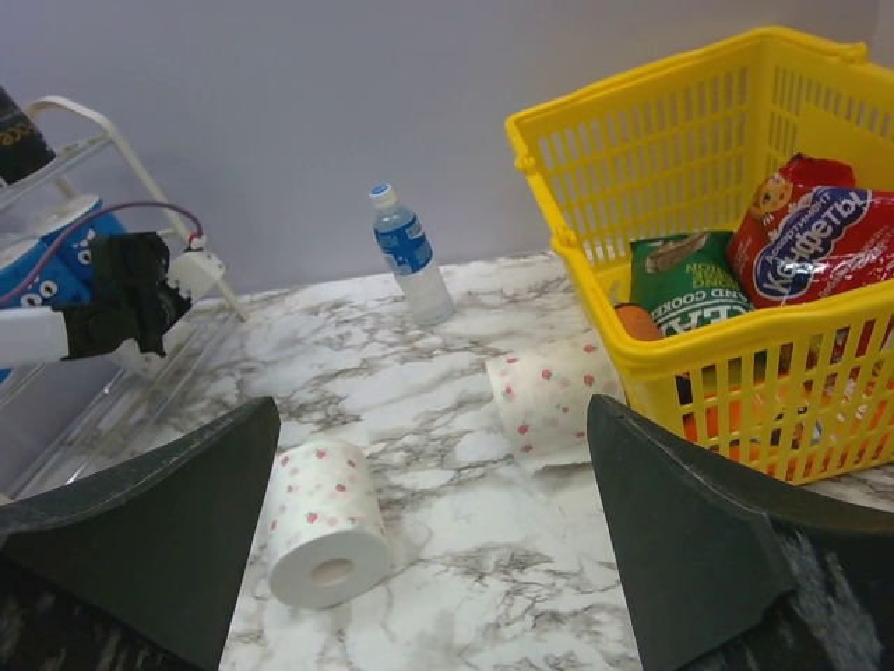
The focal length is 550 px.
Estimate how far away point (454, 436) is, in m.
0.63
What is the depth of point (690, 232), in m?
0.73
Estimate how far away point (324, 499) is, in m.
0.49
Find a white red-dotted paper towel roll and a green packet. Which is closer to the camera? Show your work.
White red-dotted paper towel roll: pixel (327, 544), depth ≈ 46.6 cm
Green packet: pixel (685, 283), depth ≈ 57.9 cm
Compare the depths: 46.6 < 57.9
Answer: white red-dotted paper towel roll
